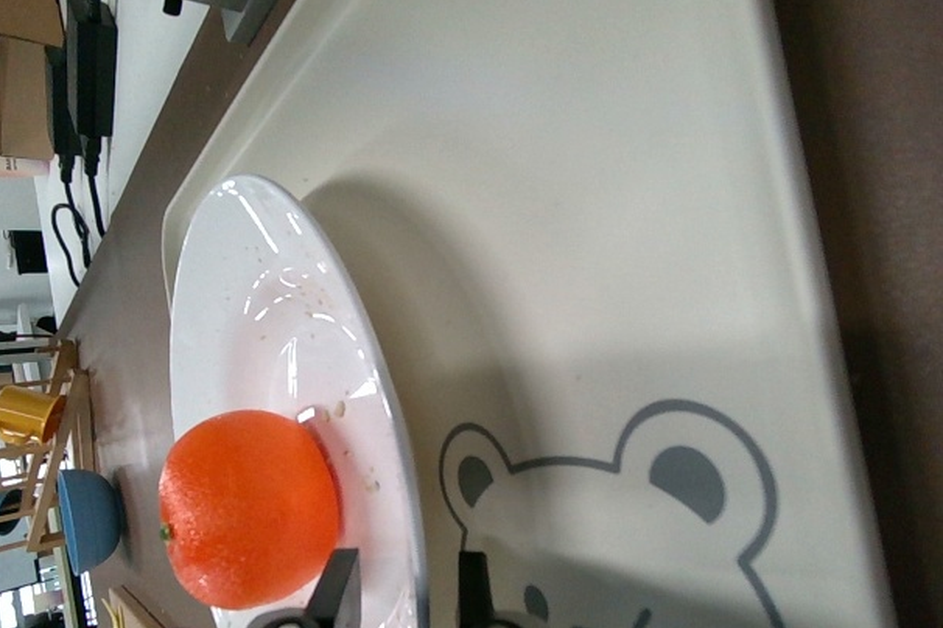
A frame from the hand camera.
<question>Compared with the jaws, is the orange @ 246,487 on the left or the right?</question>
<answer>Left.</answer>
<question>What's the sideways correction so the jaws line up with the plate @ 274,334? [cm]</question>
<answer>Left by 6.3 centimetres.</answer>
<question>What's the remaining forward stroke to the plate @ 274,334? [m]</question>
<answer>About 0.102 metres.</answer>
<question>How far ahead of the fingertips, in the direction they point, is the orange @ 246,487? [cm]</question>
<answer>About 4.8 centimetres.</answer>
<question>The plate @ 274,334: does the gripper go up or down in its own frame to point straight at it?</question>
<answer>Up.</answer>
